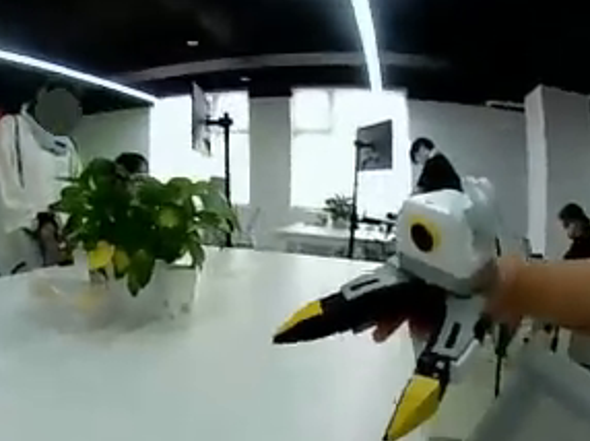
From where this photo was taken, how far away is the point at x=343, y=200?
Roughly 172.1 inches from the viewpoint.

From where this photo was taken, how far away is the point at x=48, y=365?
Roughly 21.3 inches from the viewpoint.

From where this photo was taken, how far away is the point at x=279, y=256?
Roughly 75.9 inches from the viewpoint.

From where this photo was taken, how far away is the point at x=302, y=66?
Roughly 224.4 inches from the viewpoint.

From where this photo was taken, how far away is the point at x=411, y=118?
Roughly 219.9 inches from the viewpoint.

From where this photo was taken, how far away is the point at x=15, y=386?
Roughly 18.1 inches from the viewpoint.

